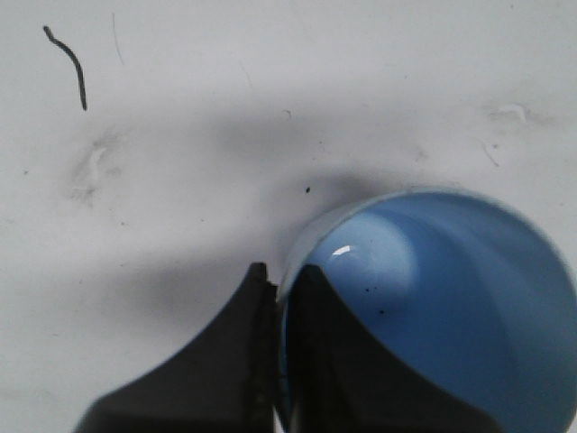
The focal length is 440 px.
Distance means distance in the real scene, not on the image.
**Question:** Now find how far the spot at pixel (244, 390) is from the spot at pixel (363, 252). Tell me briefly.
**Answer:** About 128 millimeters.

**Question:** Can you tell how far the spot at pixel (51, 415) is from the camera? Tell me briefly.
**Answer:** Close to 177 millimeters.

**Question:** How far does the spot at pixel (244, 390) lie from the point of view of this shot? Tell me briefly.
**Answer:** Depth: 64 millimeters.

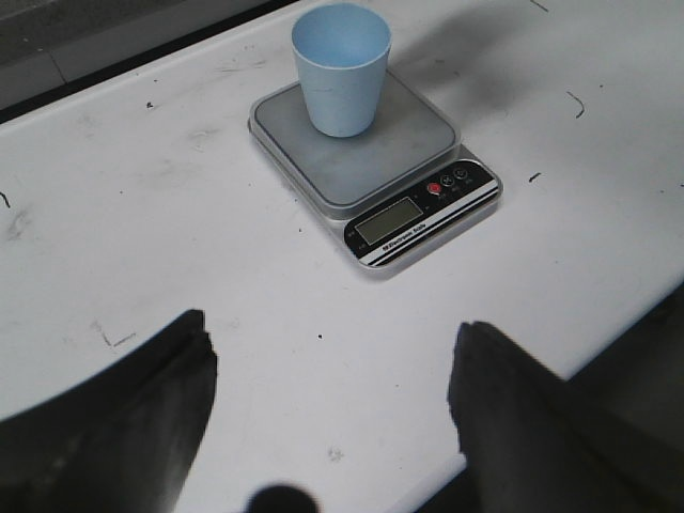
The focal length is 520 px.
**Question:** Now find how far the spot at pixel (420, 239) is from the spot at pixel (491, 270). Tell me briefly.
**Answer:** About 62 millimeters.

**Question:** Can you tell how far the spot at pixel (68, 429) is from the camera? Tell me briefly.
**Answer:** Close to 69 millimeters.

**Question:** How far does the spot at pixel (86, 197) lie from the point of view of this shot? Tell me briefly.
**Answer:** Depth: 462 millimeters.

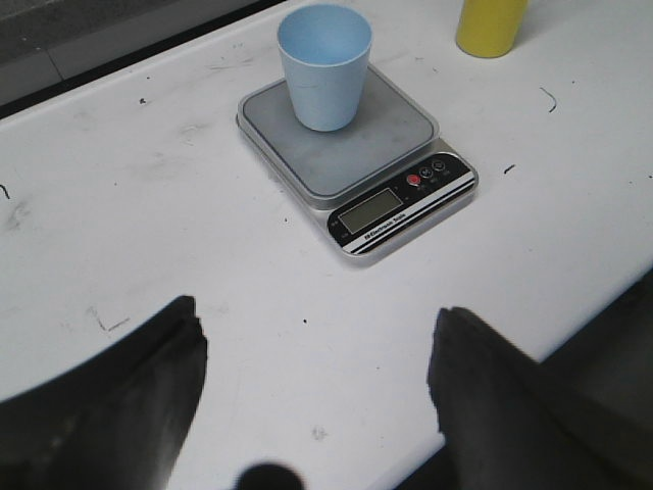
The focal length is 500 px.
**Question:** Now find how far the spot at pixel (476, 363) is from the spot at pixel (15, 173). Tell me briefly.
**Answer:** About 500 millimeters.

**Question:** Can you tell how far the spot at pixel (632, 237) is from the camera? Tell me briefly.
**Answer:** Close to 429 millimeters.

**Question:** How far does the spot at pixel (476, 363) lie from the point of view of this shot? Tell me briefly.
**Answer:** Depth: 97 millimeters.

